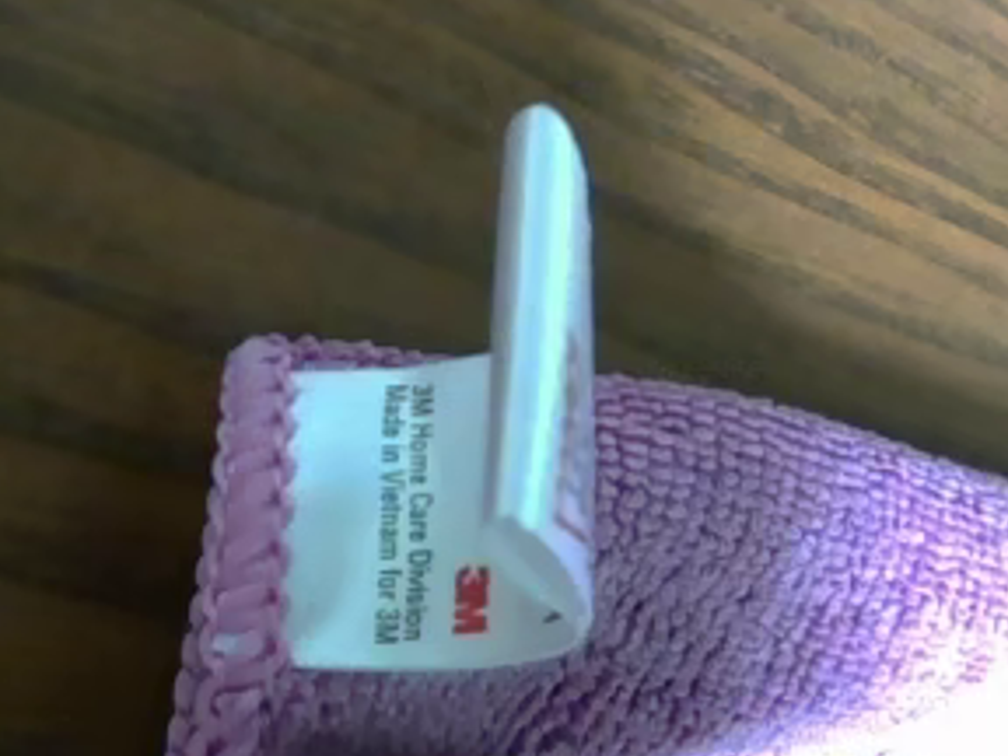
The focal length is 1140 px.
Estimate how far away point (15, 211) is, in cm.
7.9
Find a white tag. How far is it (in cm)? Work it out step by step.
Pixel: (446, 449)
Edge pixels: (299, 388), (589, 388)
Size in the image = 589 - 299 = 290 px
Actual size ~ 2.2 cm
Distance from the camera = focal length * actual size / size in the image = 1140 * 2.2 / 290 = 8.6 cm
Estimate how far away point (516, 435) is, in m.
0.081
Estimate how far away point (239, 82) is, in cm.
8.7
